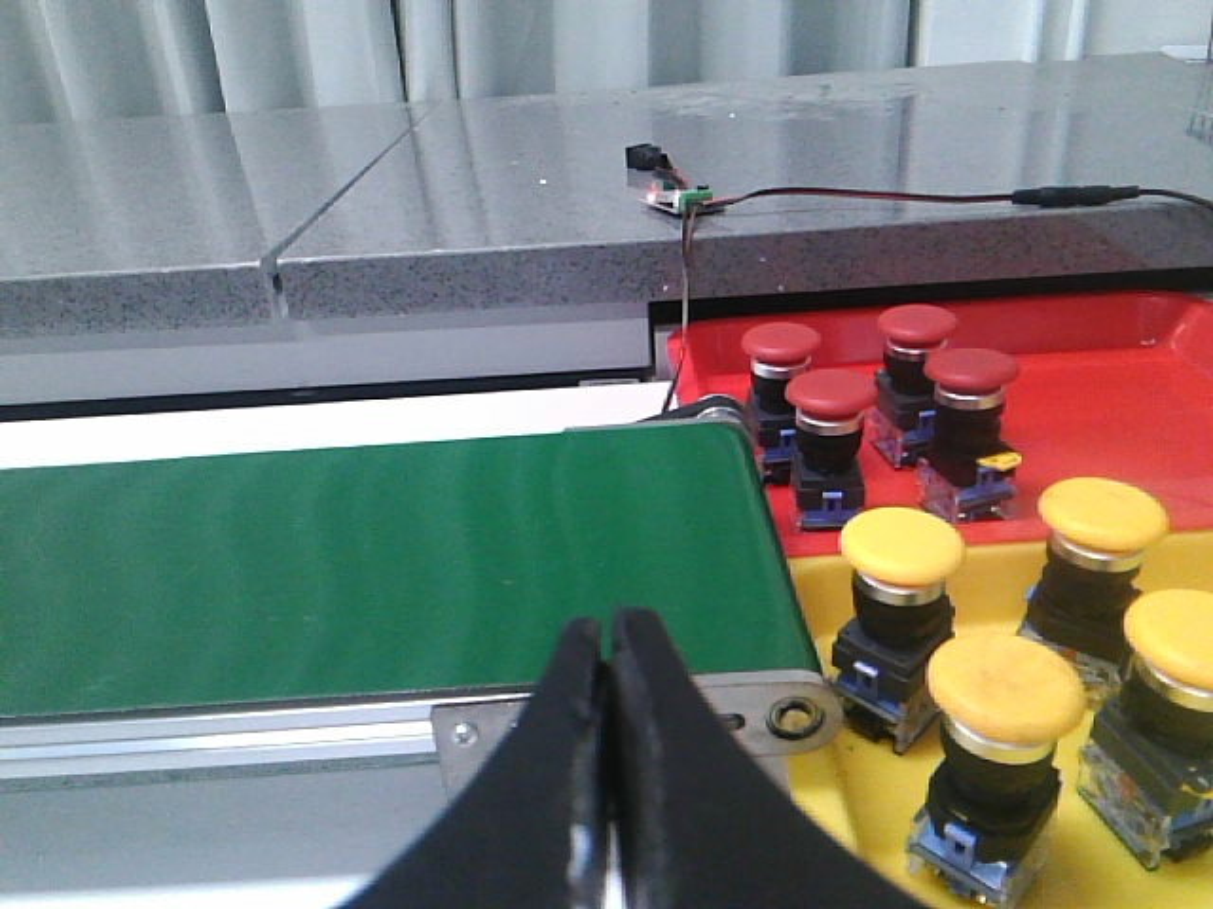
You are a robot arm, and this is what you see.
Prompt: Where should a robot be, right or left of the yellow tray near x=861, y=790, to push it away from the side edge of the picture it's nearest?
Response: right

Prompt: For a narrow frame that holds only half the photo, left or right, which half should go in so the part of the red tray near x=1109, y=398 is included?
Response: right

Prompt: Say someone nudges the yellow tray near x=861, y=790 straight away from the middle of the picture. Would it slide right or left?
Response: right

